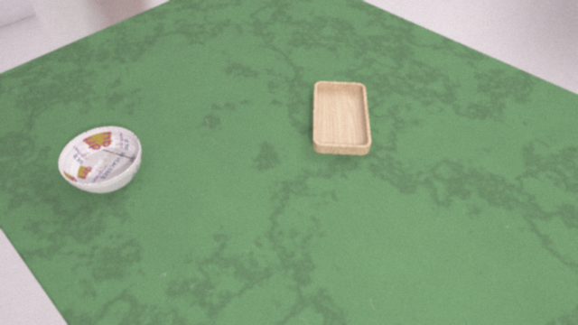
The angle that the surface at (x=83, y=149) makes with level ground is 67°.
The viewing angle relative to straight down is 40°.
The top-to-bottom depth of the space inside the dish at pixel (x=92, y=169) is 2.0 cm.
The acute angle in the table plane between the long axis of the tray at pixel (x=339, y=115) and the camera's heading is 2°.
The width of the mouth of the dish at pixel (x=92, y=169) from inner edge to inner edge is 6.6 cm.
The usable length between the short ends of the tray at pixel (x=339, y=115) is 9.0 cm.
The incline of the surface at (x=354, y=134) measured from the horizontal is 0°.
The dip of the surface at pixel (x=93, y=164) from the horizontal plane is 0°.
